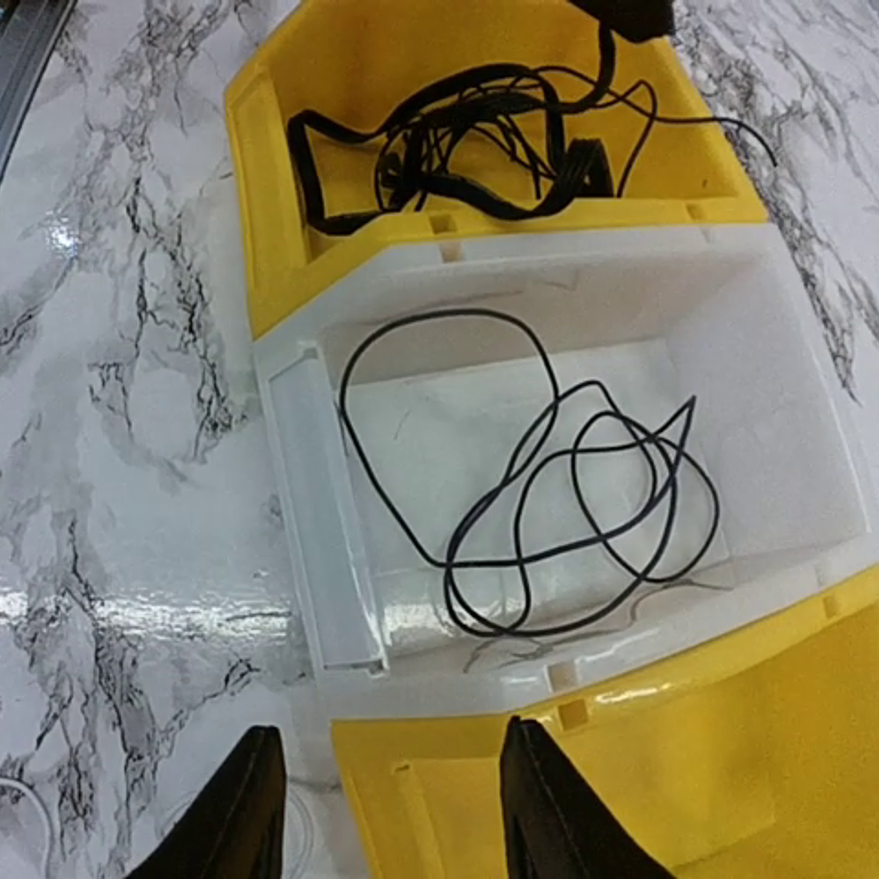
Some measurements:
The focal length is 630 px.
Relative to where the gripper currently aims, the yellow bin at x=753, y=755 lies 0.149 m right and 0.122 m down.
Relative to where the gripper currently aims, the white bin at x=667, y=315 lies 0.108 m right and 0.030 m up.
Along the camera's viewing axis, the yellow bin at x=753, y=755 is 0.208 m out.
